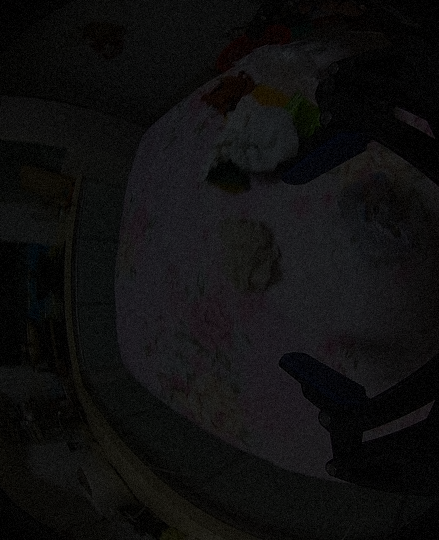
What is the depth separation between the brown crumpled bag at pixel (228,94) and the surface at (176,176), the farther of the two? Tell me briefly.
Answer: 0.123 metres more distance.
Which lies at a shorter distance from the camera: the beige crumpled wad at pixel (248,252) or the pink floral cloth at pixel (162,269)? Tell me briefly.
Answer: The beige crumpled wad is closest.
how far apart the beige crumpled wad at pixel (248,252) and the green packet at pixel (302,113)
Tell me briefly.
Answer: About 0.164 metres, straight-line.
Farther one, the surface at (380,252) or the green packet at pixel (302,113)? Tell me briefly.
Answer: I think the green packet at pixel (302,113).
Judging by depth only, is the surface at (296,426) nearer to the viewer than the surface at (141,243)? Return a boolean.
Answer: True
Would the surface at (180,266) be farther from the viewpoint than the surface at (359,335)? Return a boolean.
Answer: True
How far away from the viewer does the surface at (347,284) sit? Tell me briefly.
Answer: Depth: 0.160 metres.
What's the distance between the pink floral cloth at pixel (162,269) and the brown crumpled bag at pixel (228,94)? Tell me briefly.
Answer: ~0.300 metres
